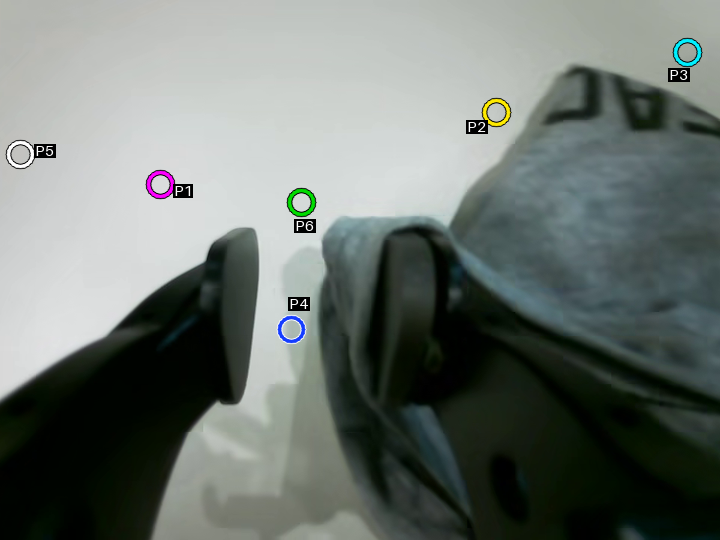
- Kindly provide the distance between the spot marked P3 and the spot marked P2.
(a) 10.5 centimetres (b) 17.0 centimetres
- (a)
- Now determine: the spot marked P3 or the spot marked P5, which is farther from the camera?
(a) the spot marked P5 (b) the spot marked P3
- (b)
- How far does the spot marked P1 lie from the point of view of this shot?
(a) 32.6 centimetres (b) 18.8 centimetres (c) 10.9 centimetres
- (b)
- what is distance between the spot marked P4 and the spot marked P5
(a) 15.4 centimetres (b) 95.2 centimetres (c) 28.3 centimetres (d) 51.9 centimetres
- (a)
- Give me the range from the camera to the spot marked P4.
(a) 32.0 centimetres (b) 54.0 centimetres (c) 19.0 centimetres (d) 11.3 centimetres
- (c)
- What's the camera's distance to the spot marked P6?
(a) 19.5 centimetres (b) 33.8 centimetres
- (a)
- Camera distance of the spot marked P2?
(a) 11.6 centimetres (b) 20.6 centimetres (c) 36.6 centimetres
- (b)
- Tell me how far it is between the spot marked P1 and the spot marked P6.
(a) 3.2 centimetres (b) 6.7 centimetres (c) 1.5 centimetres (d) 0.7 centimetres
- (b)
